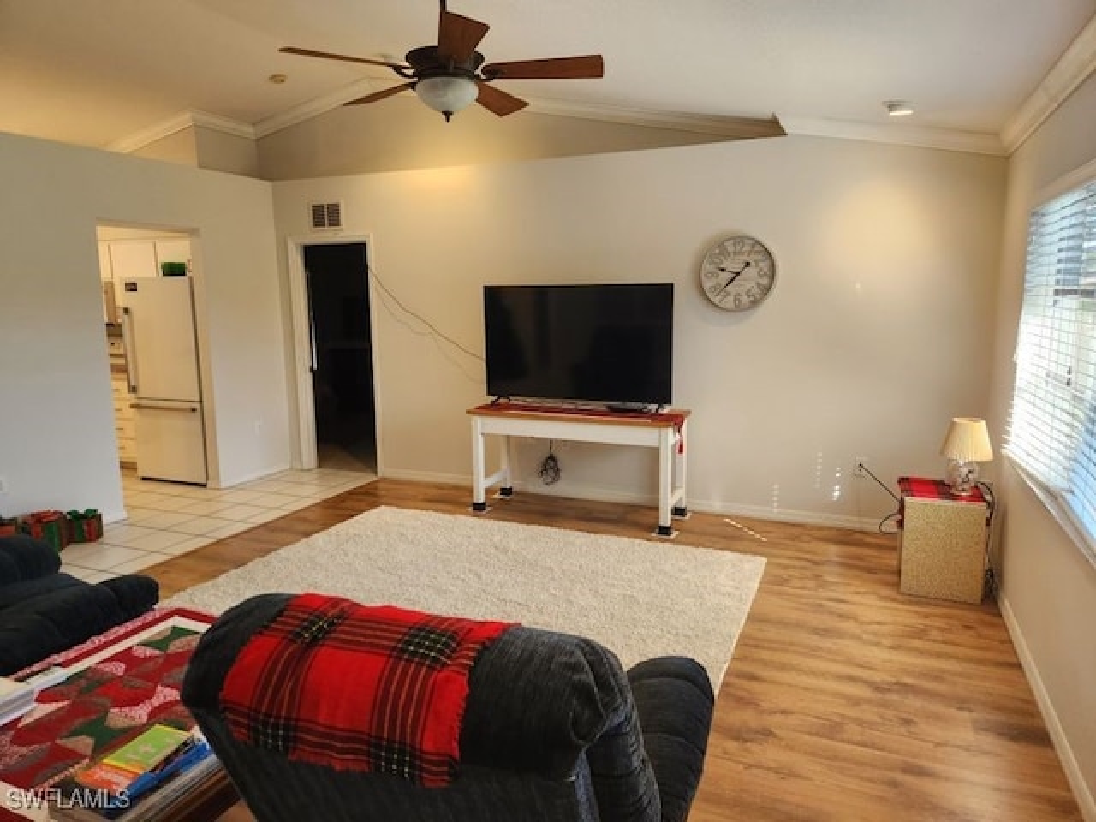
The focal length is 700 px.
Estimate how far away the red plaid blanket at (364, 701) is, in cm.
95.8
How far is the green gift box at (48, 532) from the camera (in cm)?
423.8
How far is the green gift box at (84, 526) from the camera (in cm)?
441.4
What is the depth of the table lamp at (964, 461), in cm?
344.9
